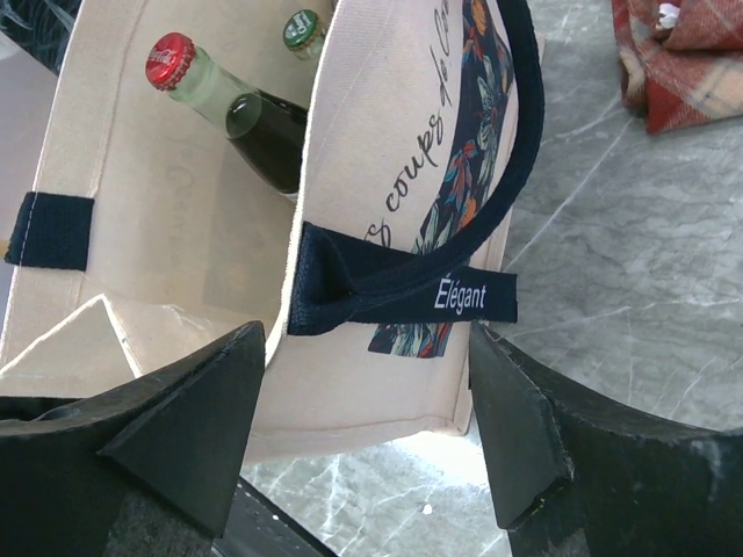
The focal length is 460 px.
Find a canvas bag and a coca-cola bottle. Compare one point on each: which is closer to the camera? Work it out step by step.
Canvas bag: pixel (197, 254), depth ≈ 29.3 cm
Coca-cola bottle: pixel (264, 124), depth ≈ 25.0 cm
Comparison: 25.0 < 29.3
Closer to the camera: coca-cola bottle
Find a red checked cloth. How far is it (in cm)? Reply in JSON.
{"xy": [682, 87], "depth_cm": 30.1}
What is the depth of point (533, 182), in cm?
36.4
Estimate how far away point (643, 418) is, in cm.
7.4
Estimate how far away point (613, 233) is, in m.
0.326
